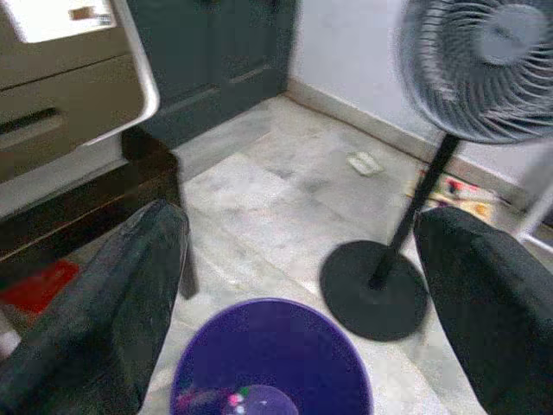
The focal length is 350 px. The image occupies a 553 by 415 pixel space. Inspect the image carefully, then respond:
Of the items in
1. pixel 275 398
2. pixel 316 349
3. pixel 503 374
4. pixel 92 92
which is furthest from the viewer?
pixel 275 398

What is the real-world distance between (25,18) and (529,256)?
0.451 m

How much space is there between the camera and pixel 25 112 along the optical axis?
0.371 m

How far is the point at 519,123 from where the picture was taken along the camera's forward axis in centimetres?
42.8

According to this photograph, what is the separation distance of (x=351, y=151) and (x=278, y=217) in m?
0.432

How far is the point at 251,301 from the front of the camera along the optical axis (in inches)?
21.04

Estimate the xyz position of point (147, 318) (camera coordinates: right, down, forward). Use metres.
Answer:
(-0.026, 0.023, 0.073)

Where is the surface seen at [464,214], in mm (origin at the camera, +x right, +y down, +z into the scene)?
(47, 2, 87)

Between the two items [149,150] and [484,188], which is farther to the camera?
[484,188]

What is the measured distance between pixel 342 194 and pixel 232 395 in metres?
0.690

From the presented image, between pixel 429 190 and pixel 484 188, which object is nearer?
pixel 429 190

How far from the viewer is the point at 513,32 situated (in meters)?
0.393

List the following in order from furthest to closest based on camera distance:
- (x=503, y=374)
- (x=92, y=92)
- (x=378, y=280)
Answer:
(x=378, y=280) > (x=92, y=92) > (x=503, y=374)

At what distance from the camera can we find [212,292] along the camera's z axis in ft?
2.914

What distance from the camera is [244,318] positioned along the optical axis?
21.66 inches

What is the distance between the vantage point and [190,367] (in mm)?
488

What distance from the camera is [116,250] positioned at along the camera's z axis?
0.229 ft

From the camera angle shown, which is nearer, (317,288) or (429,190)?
(429,190)

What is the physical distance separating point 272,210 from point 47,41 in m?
0.776

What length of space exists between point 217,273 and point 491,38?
75.5 centimetres

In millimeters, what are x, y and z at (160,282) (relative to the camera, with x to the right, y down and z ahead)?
(-26, 17, 79)

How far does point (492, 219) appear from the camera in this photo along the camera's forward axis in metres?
1.108

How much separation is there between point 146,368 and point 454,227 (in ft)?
0.250
